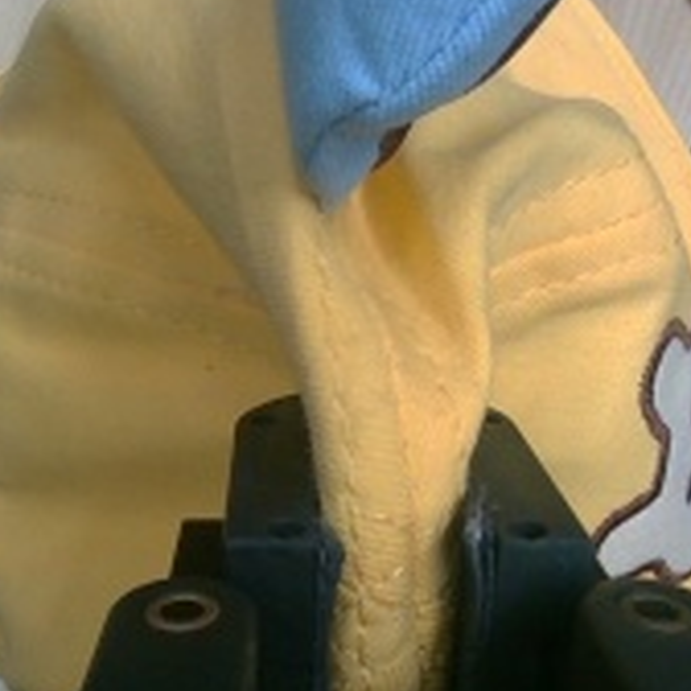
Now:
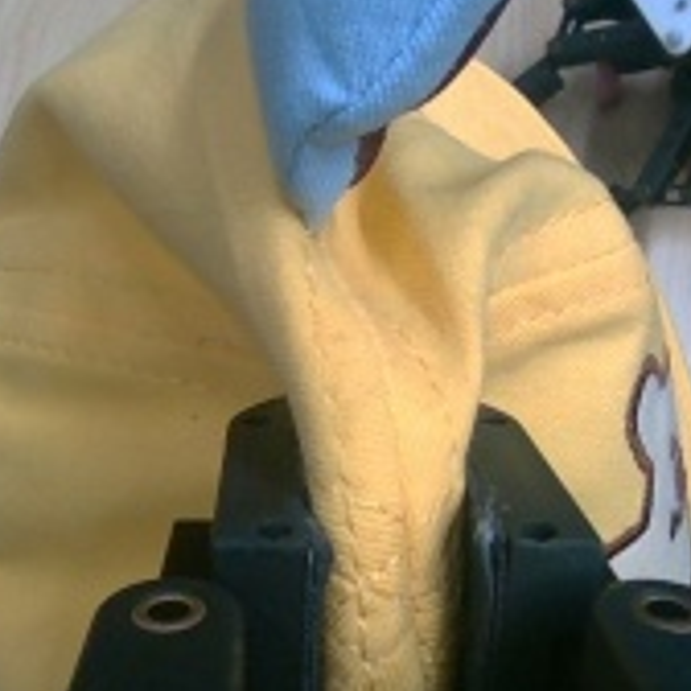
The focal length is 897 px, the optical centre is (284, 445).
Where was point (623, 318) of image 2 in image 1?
moved
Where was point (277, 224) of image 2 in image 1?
moved
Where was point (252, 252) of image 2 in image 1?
moved
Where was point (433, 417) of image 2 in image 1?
moved
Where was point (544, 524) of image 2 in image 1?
on the gripper
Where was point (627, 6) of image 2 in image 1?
out of view
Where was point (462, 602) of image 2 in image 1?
on the gripper
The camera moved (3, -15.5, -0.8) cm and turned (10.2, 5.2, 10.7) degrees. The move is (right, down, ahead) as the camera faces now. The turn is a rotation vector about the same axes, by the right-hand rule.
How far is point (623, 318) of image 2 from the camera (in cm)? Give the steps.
Same point in image 1: it moved, so can't triangulate
Depth ~ 13.7 cm
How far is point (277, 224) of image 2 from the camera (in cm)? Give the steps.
Same point in image 1: it moved, so can't triangulate
Depth ~ 9.4 cm
